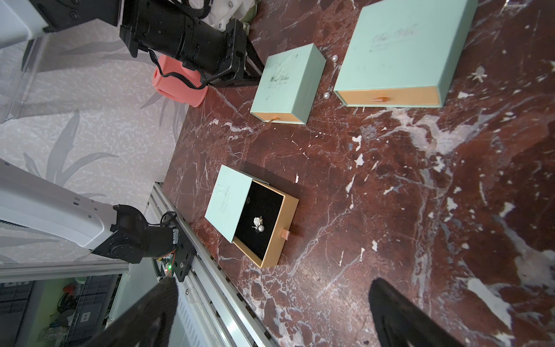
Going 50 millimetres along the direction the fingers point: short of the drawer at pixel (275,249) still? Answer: yes
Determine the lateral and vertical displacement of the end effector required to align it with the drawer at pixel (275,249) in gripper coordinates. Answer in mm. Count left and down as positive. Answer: -4, 98
